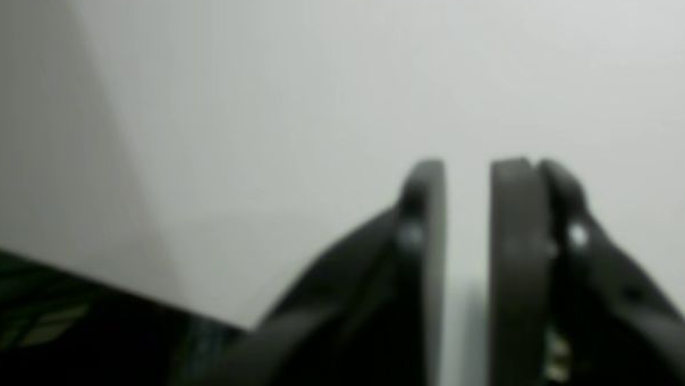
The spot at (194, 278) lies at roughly 189 mm from the camera.
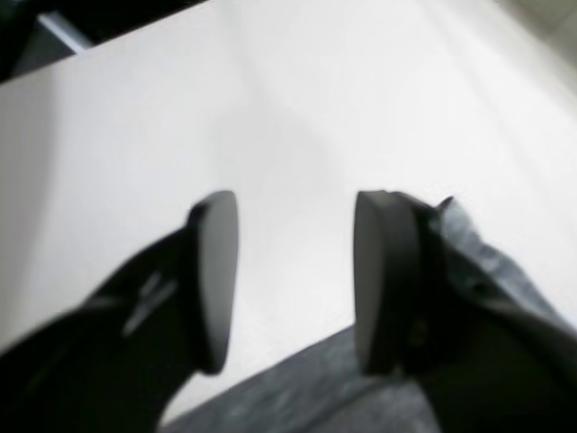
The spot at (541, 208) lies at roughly 396 mm from the camera.
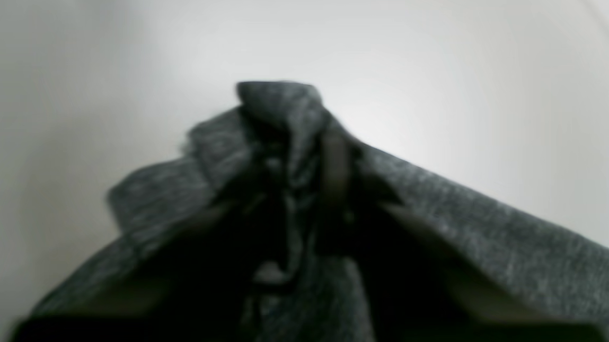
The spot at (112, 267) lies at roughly 101 mm from the camera.
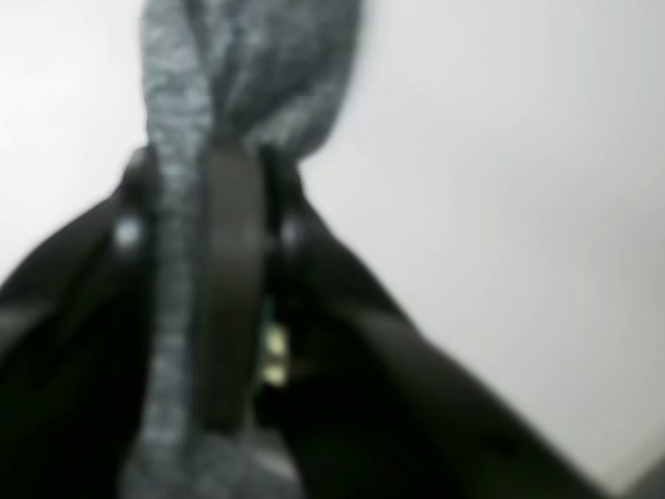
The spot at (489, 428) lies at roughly 69 mm from the camera.
